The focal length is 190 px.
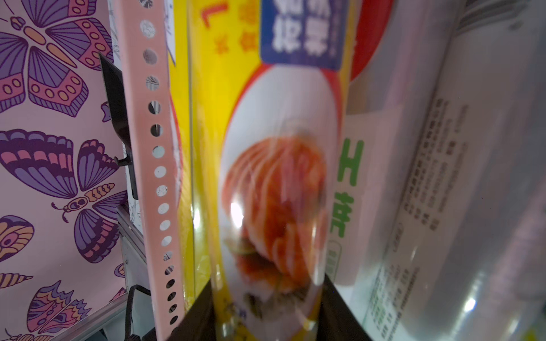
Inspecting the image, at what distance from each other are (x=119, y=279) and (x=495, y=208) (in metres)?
0.752

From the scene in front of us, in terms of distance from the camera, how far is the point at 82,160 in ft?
1.287

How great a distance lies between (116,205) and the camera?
475 millimetres

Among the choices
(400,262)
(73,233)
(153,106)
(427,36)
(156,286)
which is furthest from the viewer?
(73,233)

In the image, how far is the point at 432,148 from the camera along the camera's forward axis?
7.1 cm

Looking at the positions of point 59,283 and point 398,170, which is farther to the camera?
point 59,283

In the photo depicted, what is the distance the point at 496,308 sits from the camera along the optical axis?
0.068 m

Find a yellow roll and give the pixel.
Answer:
(275, 191)

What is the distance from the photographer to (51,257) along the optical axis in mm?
404

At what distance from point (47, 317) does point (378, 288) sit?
700 mm

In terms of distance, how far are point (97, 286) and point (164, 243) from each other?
545 millimetres

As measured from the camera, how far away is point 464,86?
0.061m

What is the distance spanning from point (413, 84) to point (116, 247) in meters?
0.673

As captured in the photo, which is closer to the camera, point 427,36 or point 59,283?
point 427,36

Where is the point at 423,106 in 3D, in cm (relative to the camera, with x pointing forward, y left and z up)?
(7.3, -5.9, 2.2)

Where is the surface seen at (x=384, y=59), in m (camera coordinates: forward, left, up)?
(0.071, -0.043, 0.037)

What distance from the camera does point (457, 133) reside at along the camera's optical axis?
6.4cm

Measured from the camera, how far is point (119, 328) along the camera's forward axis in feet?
1.857
